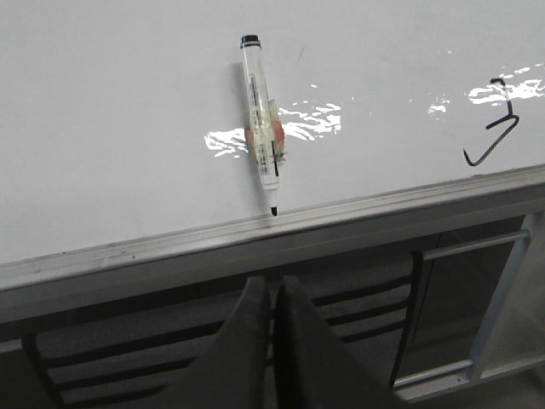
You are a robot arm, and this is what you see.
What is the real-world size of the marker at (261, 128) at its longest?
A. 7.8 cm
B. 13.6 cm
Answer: B.
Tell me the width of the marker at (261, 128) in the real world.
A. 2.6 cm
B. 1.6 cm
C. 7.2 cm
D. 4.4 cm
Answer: B.
